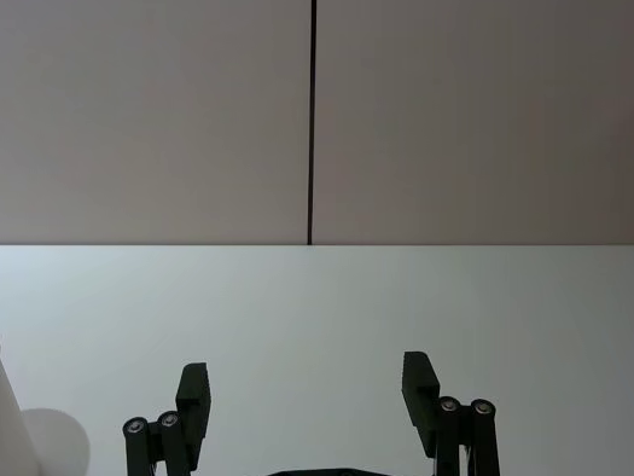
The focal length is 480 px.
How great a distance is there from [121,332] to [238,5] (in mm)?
275

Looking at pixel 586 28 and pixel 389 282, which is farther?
pixel 389 282

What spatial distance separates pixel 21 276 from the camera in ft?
1.422

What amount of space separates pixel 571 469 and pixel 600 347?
0.116 metres

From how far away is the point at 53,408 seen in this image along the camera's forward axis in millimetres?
332

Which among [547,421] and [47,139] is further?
[47,139]

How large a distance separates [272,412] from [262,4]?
11.76 inches

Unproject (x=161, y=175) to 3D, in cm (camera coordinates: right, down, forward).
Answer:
(-14.4, -5.8, 43.4)

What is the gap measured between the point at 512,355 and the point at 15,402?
0.349 m

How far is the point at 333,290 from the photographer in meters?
0.435

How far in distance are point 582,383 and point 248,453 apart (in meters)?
0.258

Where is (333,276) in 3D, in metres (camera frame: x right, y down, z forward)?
(0.015, 0.036, 0.449)

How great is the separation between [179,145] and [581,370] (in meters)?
0.379

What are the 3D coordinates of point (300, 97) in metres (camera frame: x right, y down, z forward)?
(-0.014, -0.116, 0.390)

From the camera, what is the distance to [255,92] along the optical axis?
38.7cm

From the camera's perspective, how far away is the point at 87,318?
39.8 cm

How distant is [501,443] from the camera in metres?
0.334

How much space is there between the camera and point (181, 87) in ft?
1.258

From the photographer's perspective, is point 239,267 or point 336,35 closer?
point 336,35

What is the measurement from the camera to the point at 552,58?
36.7 cm

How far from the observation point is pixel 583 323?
1.362 feet
